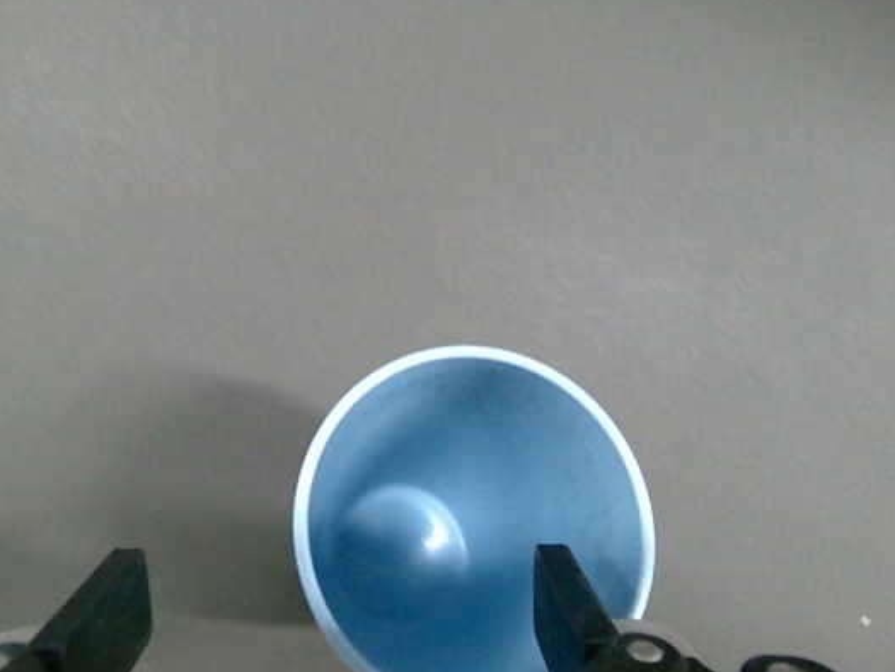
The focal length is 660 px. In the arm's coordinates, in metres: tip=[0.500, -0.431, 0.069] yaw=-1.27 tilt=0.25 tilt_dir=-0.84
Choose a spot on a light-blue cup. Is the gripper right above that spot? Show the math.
Light-blue cup: at (466, 456)
Spot straight below the gripper: (344, 589)
Error right in the image ≈ 0.042 m
Error up in the image ≈ 0.027 m
Image right, in the arm's axes = (cos(yaw), sin(yaw)) = (cos(-1.27), sin(-1.27)) = (0.296, -0.955)
Image up, in the arm's axes = (-sin(yaw), cos(yaw)) = (0.955, 0.296)
Move = error right × image right + error up × image up = 0.042 × (0.296, -0.955) + 0.027 × (0.955, 0.296) = (0.038, -0.032) m
Goal = tip + move = (0.500, -0.431) + (0.038, -0.032) = (0.538, -0.463) m
Length of the move = √(0.038² + (-0.032)²) = 0.050 m
Lined up (within 0.02 m)? 0.050 ≥ 0.02, so no
